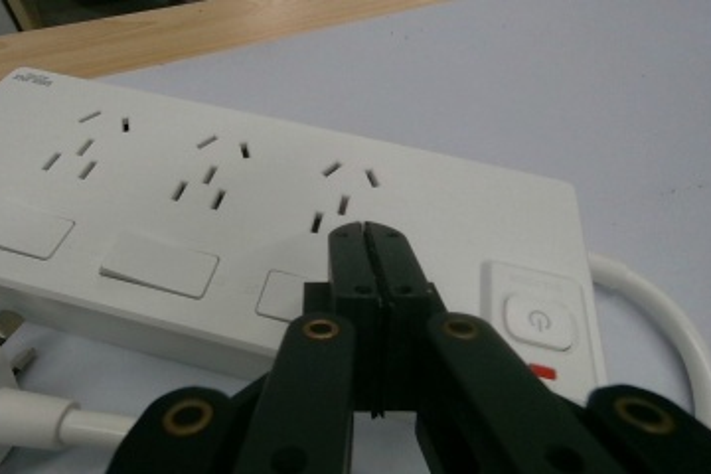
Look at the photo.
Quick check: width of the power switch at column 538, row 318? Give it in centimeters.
Best guess: 1.8 cm.
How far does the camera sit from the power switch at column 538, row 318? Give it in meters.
Looks like 0.113 m.
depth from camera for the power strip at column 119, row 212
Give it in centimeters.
Its depth is about 12.7 cm.
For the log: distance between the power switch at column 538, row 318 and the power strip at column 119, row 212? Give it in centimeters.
I get 12.2 cm.
